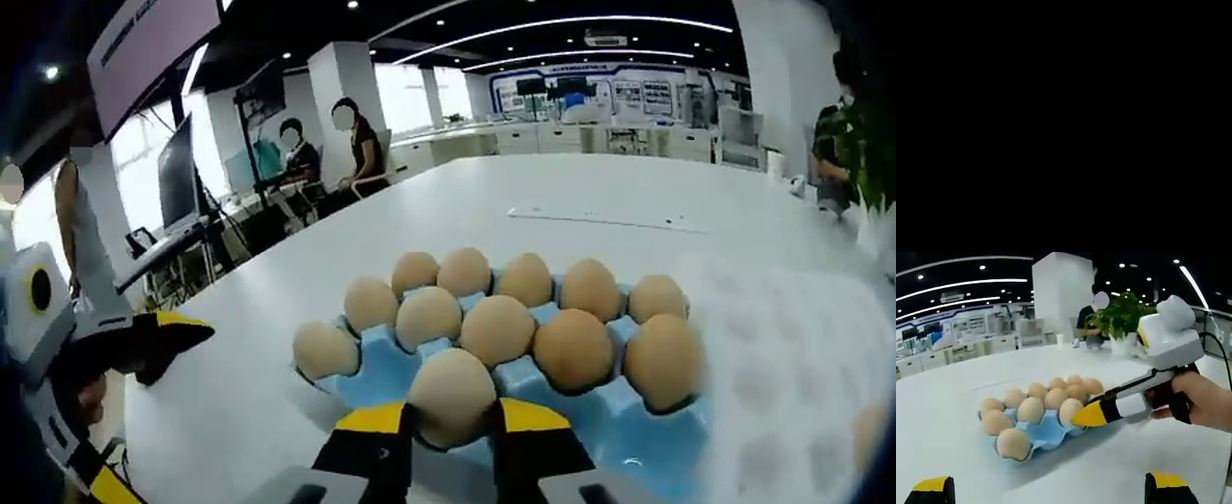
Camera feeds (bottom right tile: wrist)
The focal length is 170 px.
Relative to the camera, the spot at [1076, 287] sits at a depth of 346.5 centimeters.
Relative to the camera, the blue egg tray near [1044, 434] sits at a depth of 22.5 centimeters.
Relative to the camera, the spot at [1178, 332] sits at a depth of 14.7 centimeters.
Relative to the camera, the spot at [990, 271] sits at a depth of 399.0 centimeters.
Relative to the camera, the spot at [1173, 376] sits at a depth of 15.8 centimeters.
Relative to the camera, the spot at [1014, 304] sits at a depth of 570.0 centimeters.
